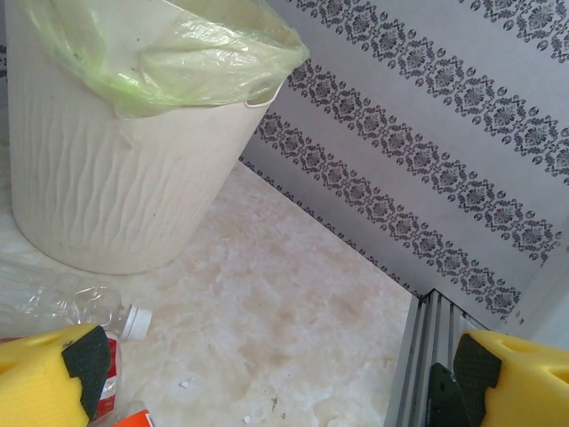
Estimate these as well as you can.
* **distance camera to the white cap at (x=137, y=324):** 32.6 centimetres
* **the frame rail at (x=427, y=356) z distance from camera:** 56.1 centimetres
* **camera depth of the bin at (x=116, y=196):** 31.8 centimetres
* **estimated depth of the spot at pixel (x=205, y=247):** 50.9 centimetres
